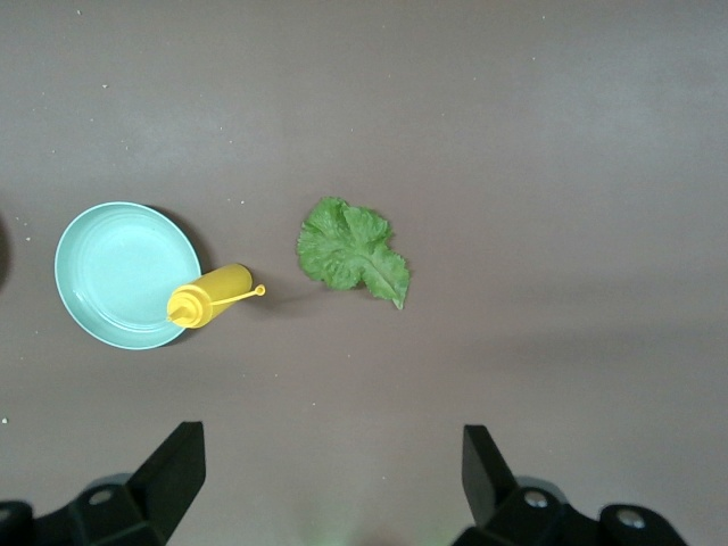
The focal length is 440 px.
Please tell me the depth of the spot at pixel (x=677, y=496) as seen from the camera. I need it in cm. Number only. 62.0
Please tell me the depth of the spot at pixel (x=652, y=225) as seen from the camera. I need it in cm. Number only. 55.1
Please tell me the depth of the spot at pixel (x=385, y=403) as seen from the camera. I need it in cm. Number only. 61.6
Please tell me the depth of the spot at pixel (x=626, y=123) as seen from the camera. I need it in cm. Number only. 52.9
